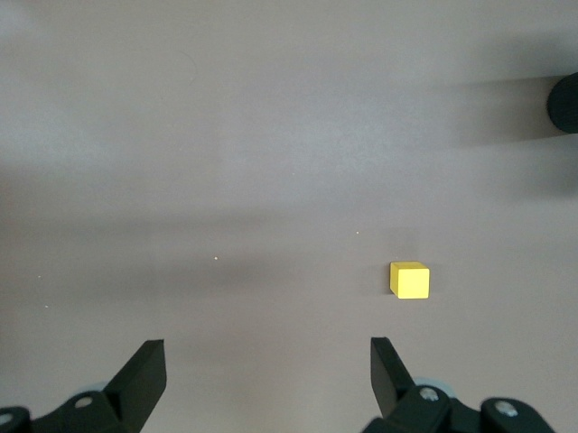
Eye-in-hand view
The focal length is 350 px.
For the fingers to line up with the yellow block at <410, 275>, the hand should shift 8 in right.
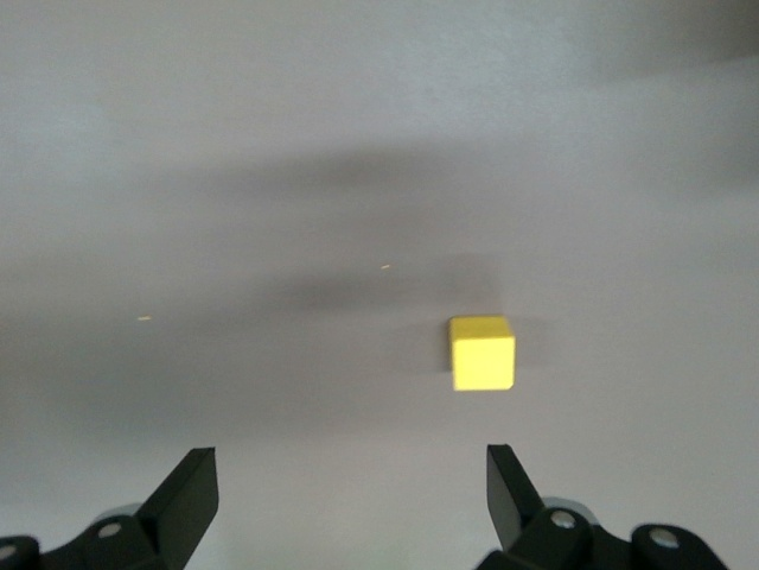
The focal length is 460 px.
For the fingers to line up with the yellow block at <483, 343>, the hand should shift 4 in right.
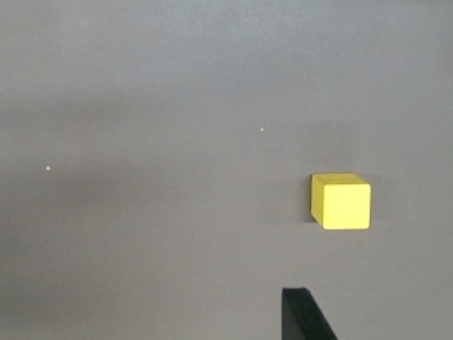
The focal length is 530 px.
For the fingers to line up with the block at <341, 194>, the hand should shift 8 in right.
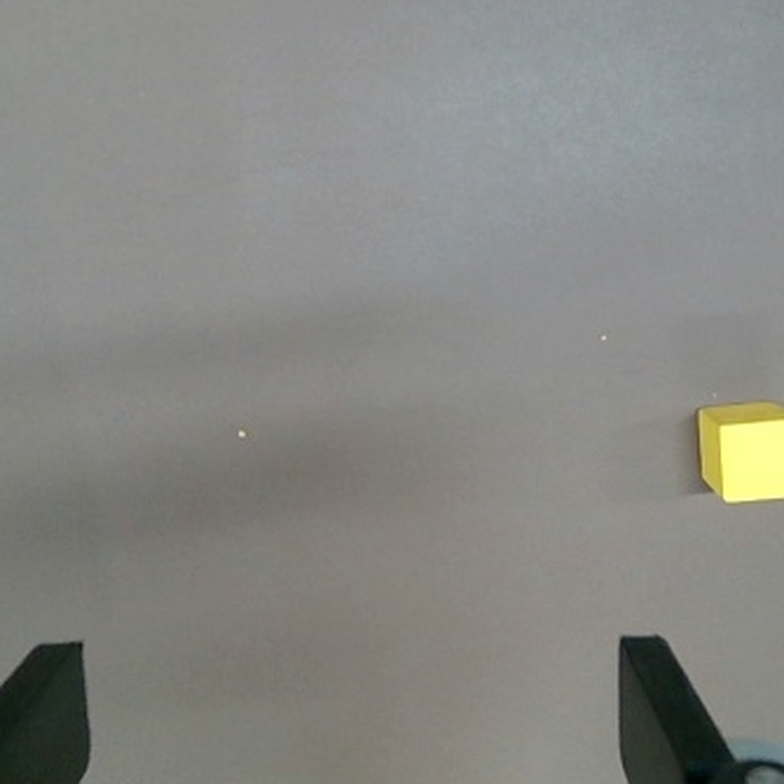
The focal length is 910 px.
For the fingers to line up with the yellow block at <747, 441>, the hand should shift 9 in right.
